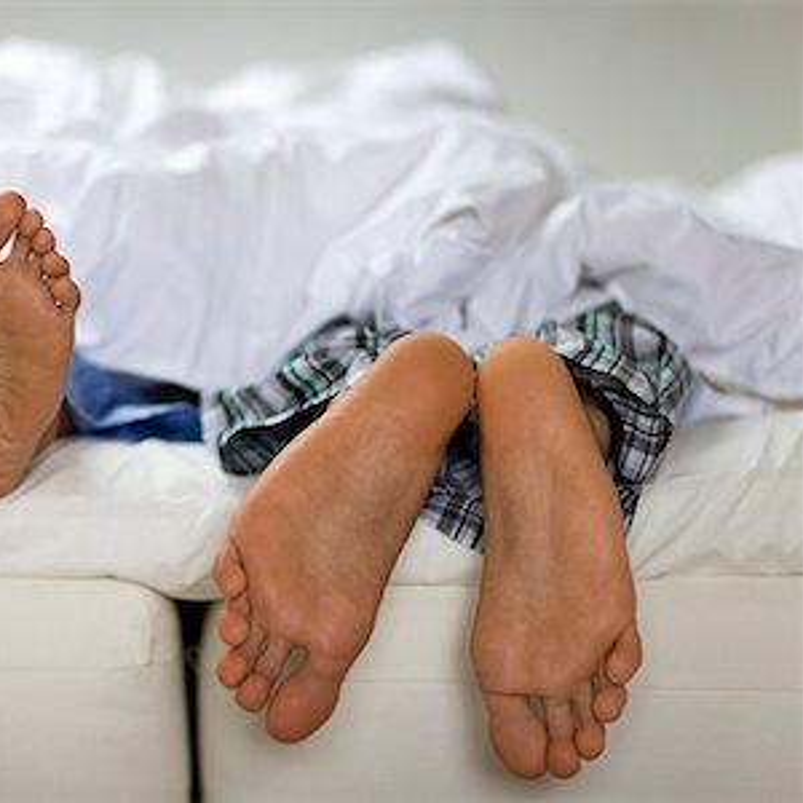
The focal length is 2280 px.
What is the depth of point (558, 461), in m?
1.275
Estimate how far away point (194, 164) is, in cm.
156.4
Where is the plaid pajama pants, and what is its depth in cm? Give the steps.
Position in the image: (456, 491)
Edges: (204, 416), (686, 389)
Span in the image = sqrt((686 - 204)^2 + (416 - 389)^2) = 483 px
True span ≈ 29.0 cm
Depth = focal length * true span / span in the image = 2280 * 29.0 / 483 = 136.9 cm
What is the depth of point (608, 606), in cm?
124.2
